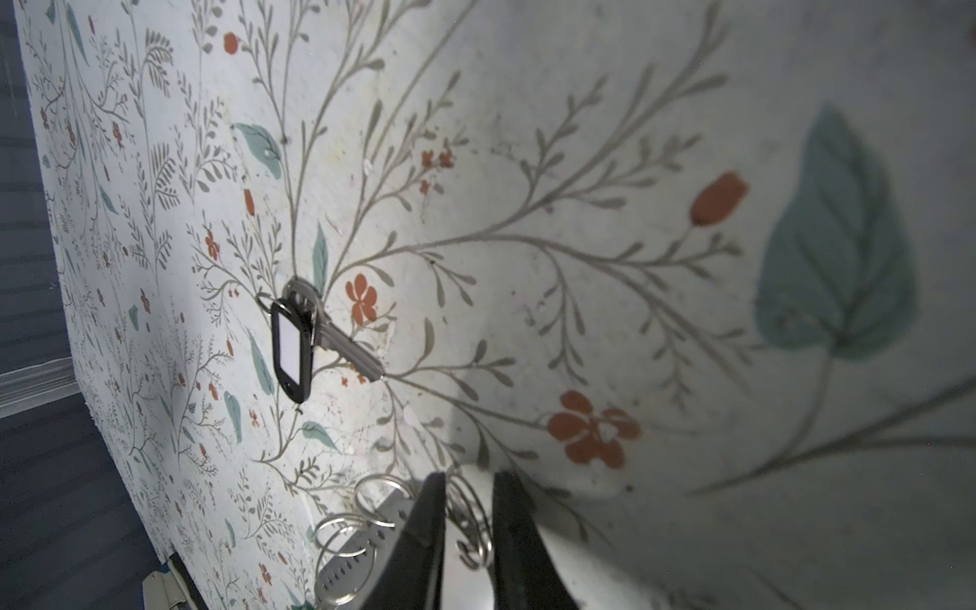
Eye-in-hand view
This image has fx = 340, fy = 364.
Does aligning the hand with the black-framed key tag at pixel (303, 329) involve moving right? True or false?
false
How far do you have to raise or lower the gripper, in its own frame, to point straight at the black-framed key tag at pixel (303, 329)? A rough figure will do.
2 cm up
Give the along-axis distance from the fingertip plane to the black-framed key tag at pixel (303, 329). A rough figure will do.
5 cm
